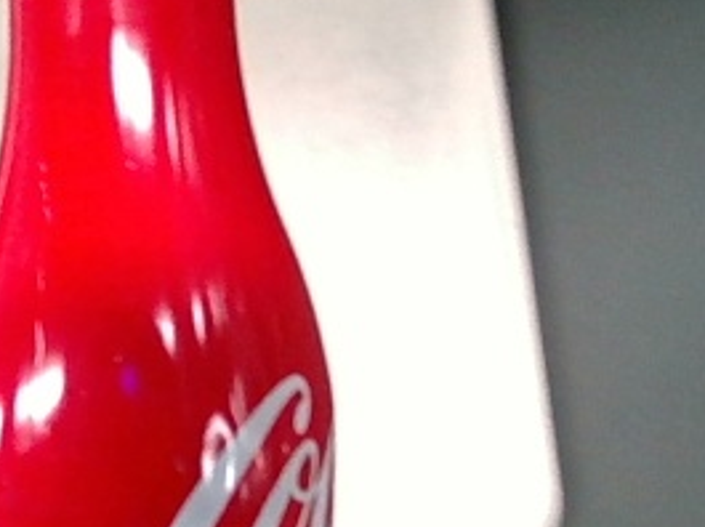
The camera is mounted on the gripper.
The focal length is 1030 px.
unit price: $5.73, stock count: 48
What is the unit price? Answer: $5.73
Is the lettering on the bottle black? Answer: No, the lettering on the bottle is white or silvery, not black.
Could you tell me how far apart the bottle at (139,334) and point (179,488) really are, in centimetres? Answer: roughly 1.8 centimeters
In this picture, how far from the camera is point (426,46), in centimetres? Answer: roughly 38.1 centimeters
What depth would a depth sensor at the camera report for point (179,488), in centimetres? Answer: roughly 11.0 centimeters
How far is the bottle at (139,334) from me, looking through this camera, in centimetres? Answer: roughly 10.9 centimeters
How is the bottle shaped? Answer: Curved, with a narrow neck that widens downward
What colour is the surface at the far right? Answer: The surface at the far right is grey.
